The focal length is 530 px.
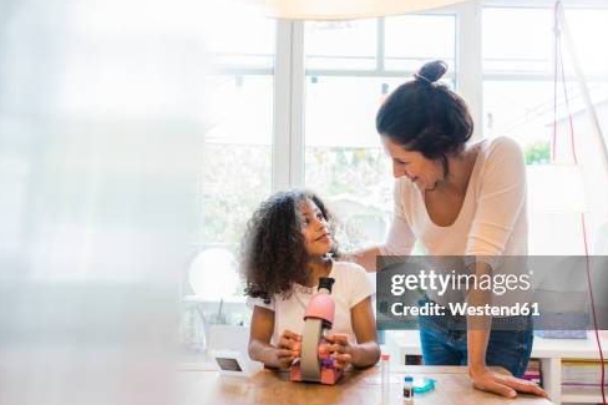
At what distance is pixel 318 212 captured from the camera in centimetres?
179

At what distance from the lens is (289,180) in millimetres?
2932

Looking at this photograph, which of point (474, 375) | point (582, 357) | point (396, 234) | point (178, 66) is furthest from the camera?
point (582, 357)

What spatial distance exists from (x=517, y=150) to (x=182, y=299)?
1211 mm

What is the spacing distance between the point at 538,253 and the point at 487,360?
5.86 feet

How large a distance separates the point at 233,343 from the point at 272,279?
0.86 ft

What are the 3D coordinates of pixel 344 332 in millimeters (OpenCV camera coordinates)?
(120, 383, 1572)

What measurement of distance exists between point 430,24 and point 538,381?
6.49 ft

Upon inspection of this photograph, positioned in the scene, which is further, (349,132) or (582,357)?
(349,132)

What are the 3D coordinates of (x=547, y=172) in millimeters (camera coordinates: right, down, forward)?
(1125, -138, 2459)

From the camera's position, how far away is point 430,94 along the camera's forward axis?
1307 millimetres

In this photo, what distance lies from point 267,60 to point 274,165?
1.94 feet

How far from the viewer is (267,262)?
1664 millimetres

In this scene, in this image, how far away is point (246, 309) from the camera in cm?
285

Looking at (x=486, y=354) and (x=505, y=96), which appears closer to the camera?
(x=486, y=354)

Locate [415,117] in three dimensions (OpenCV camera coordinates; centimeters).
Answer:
(27, -21, 130)

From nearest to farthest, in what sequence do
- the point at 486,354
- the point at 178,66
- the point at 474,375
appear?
the point at 178,66 → the point at 474,375 → the point at 486,354

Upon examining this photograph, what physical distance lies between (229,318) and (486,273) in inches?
67.6

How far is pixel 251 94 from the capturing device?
2.98m

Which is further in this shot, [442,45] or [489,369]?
[442,45]

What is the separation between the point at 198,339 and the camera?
0.74 ft

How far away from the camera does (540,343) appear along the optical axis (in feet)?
8.23

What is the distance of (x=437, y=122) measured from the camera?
1304mm
